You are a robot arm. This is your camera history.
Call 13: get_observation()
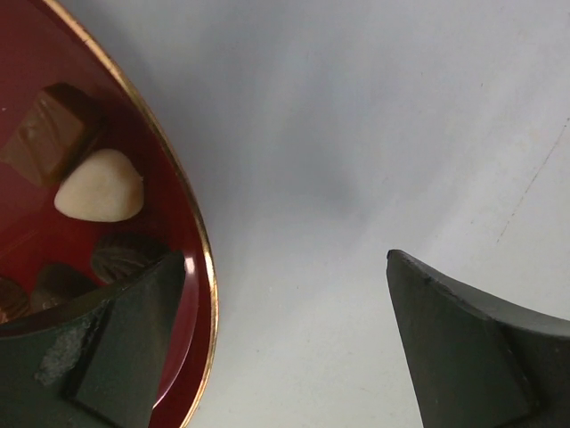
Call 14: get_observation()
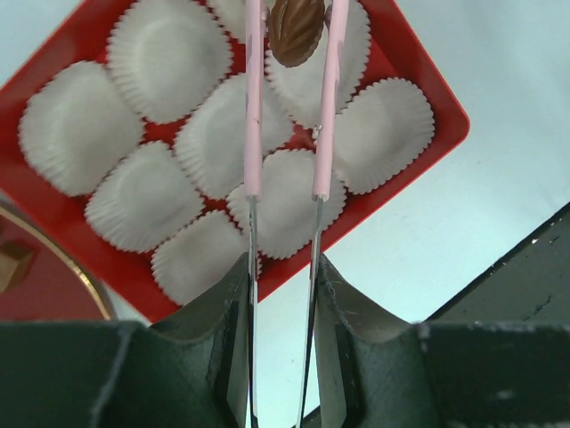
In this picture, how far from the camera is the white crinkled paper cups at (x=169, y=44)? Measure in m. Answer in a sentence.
The camera is 0.237 m from the white crinkled paper cups at (x=169, y=44).
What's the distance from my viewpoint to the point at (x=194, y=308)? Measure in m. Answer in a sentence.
It's about 0.086 m away.
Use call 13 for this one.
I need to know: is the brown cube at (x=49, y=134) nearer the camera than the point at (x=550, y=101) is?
Yes
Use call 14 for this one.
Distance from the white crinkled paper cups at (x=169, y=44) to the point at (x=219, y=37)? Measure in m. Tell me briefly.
Looks like 0.037 m.
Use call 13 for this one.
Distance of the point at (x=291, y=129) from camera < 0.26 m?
Yes
